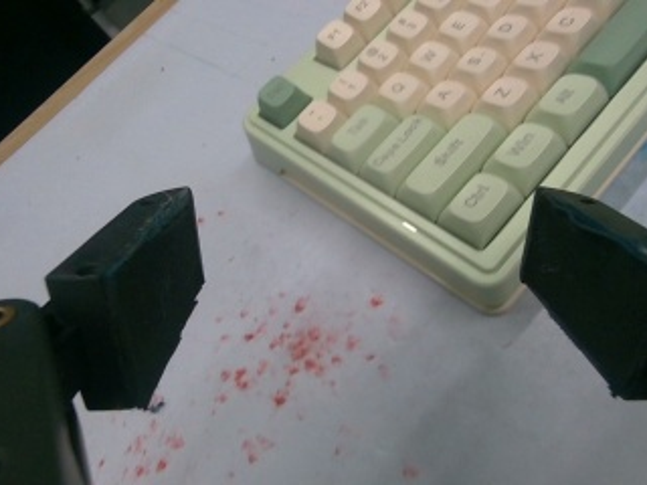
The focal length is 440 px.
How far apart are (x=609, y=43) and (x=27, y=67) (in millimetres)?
1710

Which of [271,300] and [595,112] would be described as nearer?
[595,112]

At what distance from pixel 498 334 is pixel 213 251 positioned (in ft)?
0.440

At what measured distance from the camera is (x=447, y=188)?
14.3cm

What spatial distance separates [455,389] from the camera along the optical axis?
0.452 feet

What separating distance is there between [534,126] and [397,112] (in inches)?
2.03

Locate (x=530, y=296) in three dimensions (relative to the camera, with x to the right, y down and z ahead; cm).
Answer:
(6.9, 1.8, 14.2)

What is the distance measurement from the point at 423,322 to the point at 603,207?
0.257 feet

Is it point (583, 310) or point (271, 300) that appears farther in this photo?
point (271, 300)

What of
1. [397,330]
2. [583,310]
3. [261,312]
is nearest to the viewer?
[583,310]

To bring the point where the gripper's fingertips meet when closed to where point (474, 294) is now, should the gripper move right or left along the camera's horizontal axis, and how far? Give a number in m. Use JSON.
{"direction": "right", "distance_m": 0.040}

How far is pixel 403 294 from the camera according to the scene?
6.38 inches

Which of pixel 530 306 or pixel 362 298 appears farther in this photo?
pixel 362 298

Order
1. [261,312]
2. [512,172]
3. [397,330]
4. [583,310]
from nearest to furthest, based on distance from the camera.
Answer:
[583,310] → [512,172] → [397,330] → [261,312]

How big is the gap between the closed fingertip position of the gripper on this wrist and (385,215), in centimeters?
4.9

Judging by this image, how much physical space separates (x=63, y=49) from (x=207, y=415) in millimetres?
1634

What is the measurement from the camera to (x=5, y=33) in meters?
1.344

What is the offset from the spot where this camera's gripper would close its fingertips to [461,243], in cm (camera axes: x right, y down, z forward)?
(3.5, 0.5, 3.0)

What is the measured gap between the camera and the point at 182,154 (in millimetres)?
265

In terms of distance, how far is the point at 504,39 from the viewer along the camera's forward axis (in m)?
0.162

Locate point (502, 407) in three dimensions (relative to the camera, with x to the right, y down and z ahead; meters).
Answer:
(0.054, 0.050, 0.130)

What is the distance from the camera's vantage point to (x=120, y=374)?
0.074 metres

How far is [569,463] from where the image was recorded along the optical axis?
0.382 ft

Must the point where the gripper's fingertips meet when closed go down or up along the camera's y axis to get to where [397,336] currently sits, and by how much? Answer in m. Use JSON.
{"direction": "down", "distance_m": 0.038}

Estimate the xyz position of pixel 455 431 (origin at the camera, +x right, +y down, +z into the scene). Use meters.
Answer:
(0.040, 0.058, 0.132)

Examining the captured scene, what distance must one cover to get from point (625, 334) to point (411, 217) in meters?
0.082

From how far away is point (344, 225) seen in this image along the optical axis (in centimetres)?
18.9
